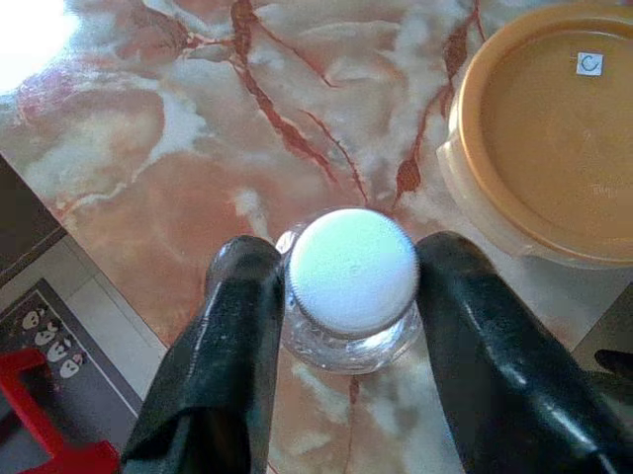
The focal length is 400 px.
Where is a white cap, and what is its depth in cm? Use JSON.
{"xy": [352, 267], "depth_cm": 8.8}
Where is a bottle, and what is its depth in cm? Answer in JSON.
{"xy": [352, 321], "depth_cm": 8.5}
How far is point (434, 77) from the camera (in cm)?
24.5
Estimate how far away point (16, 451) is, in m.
0.858
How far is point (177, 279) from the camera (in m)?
0.216
